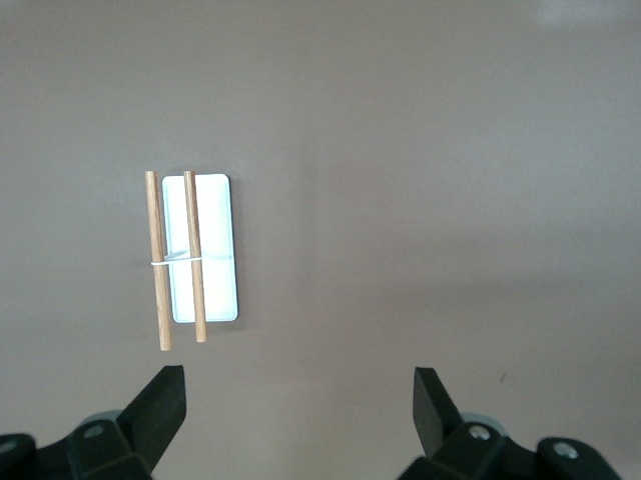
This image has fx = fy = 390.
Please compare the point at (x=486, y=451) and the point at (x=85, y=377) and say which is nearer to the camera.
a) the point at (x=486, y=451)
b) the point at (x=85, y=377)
a) the point at (x=486, y=451)
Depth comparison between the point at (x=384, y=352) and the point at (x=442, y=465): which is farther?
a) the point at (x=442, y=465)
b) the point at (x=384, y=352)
b) the point at (x=384, y=352)
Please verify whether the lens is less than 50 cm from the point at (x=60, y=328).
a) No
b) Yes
a) No
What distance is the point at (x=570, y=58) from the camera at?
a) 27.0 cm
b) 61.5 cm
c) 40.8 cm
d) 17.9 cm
b) 61.5 cm
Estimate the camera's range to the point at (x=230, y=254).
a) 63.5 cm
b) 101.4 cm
a) 63.5 cm
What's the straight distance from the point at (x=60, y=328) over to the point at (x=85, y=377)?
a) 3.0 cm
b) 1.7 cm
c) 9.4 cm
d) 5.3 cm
c) 9.4 cm
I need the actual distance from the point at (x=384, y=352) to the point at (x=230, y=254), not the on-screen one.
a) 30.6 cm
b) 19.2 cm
a) 30.6 cm
